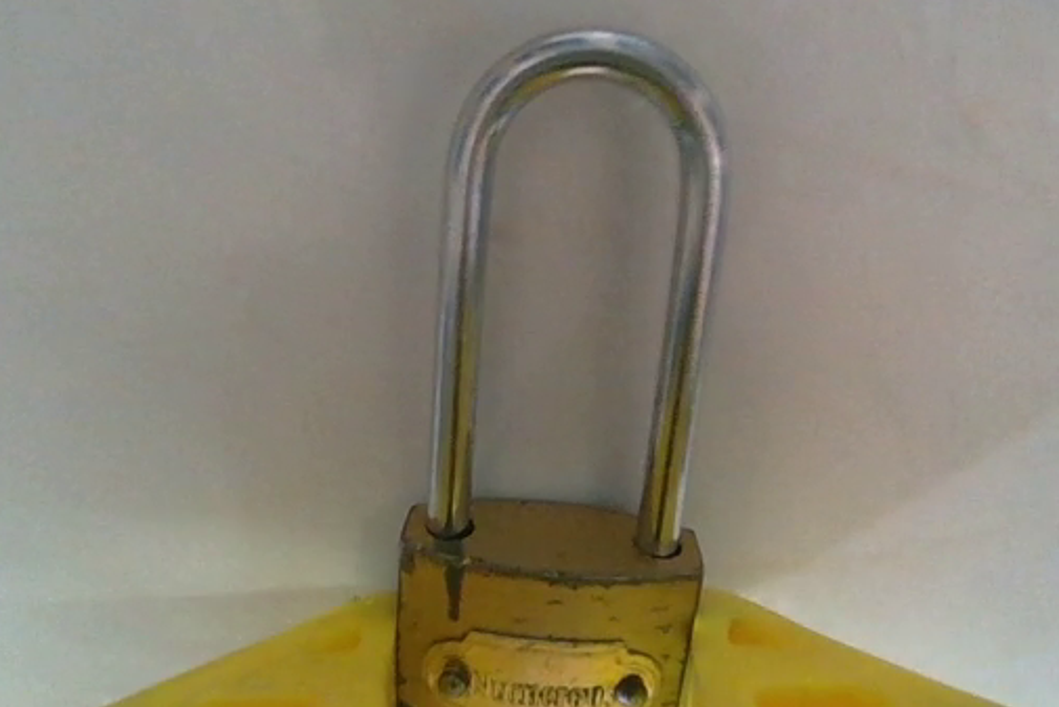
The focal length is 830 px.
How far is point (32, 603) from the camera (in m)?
0.089
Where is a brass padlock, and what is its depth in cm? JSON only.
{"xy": [548, 615], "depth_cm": 7.7}
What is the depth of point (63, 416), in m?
0.082
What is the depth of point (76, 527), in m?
0.086
